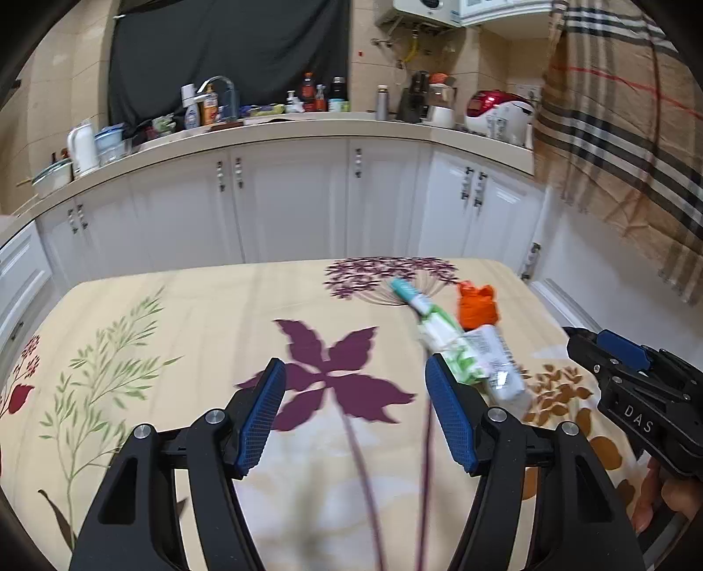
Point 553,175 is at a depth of 43.5 cm.
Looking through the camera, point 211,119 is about 106.7 cm away.
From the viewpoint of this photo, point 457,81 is 103.8 cm away.
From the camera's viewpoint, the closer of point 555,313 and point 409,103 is point 555,313.
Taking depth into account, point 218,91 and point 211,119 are 16.8 cm apart.
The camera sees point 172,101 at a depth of 93.7 cm.
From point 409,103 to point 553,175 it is 100.7 cm.
